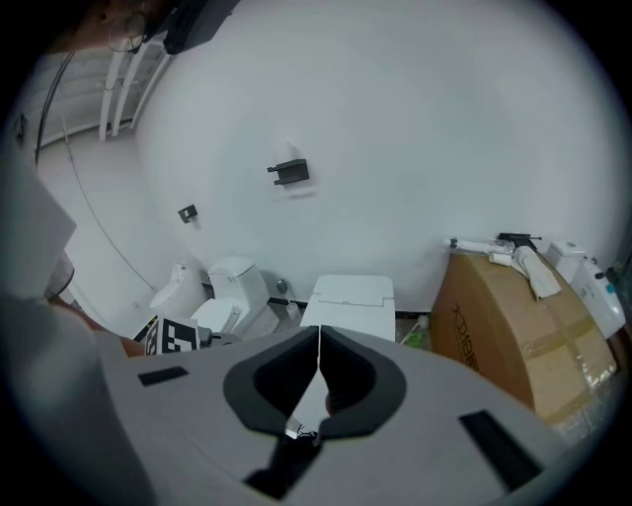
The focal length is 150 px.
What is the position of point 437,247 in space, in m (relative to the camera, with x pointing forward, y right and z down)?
(0.655, 0.623, -0.028)

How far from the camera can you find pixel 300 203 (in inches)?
30.85

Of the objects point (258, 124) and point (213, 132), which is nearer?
point (258, 124)

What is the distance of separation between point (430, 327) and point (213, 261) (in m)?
2.031

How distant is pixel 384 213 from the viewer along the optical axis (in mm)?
674

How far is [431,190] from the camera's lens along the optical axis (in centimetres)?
54.3

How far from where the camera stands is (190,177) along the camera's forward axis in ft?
3.076

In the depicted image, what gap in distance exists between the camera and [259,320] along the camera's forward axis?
1.012m

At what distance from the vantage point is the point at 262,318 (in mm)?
1044

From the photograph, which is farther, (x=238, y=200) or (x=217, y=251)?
(x=217, y=251)

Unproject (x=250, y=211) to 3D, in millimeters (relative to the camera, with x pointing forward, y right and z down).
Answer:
(921, -454, -273)

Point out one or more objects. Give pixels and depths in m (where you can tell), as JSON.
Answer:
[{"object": "toilet", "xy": [347, 296], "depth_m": 0.695}, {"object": "cardboard box", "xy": [523, 325]}]

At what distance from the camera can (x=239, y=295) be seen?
895mm

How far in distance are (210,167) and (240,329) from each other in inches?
44.17

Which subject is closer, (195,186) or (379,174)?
(379,174)

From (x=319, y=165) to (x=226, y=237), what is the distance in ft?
3.146

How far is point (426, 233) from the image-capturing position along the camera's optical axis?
647 millimetres

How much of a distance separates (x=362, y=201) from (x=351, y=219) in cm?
11.4
